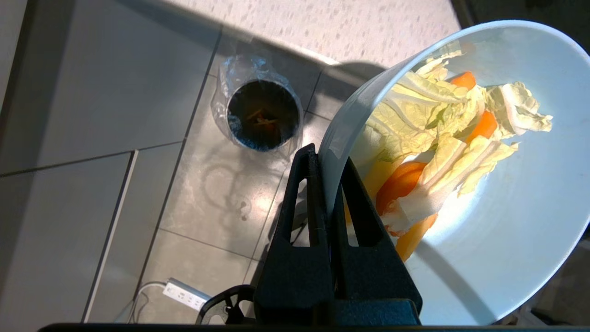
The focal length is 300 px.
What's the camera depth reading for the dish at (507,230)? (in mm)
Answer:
173
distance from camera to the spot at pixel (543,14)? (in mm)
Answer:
280
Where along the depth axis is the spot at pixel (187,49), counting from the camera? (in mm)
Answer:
730
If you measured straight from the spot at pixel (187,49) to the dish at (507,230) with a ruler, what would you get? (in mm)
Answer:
754
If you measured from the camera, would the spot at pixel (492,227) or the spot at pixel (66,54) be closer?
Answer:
spot at pixel (492,227)
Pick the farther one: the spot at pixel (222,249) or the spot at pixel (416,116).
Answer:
spot at pixel (222,249)
